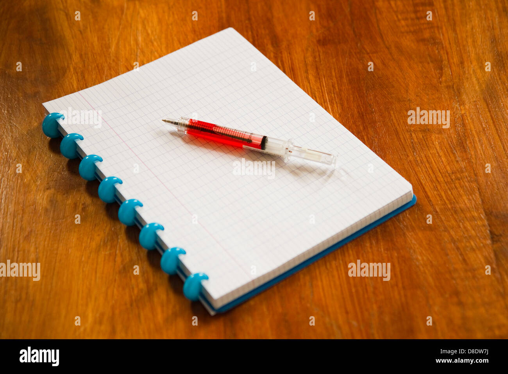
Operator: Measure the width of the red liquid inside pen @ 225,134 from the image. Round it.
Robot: 0.01 metres
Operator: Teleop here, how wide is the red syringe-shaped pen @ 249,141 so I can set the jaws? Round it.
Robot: 0.01 metres
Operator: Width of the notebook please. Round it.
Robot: 0.15 metres
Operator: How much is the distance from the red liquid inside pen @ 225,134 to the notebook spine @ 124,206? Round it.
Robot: 0.09 metres
